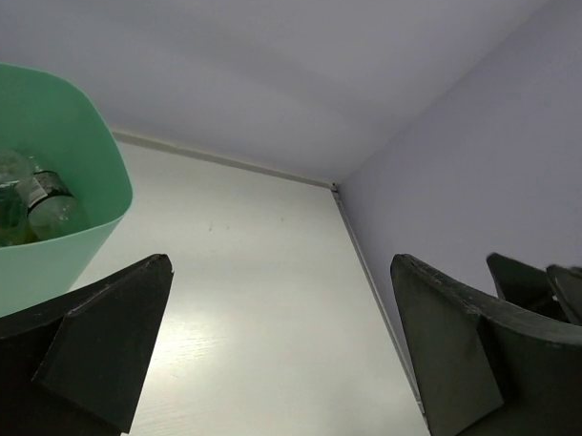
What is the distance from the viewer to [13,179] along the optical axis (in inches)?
14.46

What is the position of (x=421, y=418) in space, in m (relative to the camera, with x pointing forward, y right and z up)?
(0.844, 0.300, -0.460)

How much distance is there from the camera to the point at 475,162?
0.887 metres

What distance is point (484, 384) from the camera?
7.8 cm

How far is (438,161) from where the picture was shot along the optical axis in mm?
962

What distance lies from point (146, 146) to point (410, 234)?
27.16 inches

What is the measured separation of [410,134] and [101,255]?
825mm

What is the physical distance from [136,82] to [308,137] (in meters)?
0.439

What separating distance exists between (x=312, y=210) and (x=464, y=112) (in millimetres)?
455

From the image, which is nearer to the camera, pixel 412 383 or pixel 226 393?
pixel 226 393

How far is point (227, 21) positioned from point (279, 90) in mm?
196

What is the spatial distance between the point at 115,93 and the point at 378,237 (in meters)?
0.751

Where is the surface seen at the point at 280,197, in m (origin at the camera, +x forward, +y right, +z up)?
(0.962, -0.028, 0.054)

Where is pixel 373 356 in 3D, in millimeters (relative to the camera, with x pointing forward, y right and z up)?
(857, 191, -320)

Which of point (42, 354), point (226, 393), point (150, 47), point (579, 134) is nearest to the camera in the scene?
point (42, 354)

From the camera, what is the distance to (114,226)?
0.367m

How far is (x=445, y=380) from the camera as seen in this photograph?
3.89 inches

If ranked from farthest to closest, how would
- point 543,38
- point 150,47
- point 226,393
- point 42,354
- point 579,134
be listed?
point 543,38
point 579,134
point 150,47
point 226,393
point 42,354

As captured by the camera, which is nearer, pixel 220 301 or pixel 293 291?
pixel 220 301

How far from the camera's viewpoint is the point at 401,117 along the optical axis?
1.008m

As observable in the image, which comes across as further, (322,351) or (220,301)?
(322,351)

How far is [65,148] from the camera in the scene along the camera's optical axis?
46.5 centimetres

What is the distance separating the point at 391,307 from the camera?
100.4 cm
